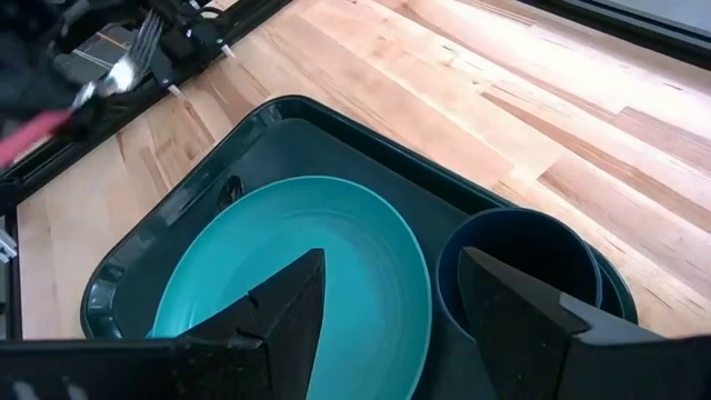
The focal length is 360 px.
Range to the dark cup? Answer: 215mm
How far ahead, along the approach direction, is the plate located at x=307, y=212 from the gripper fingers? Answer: 238mm
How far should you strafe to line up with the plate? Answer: Left 67mm
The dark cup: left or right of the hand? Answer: Right
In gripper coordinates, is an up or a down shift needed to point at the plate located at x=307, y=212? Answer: Down
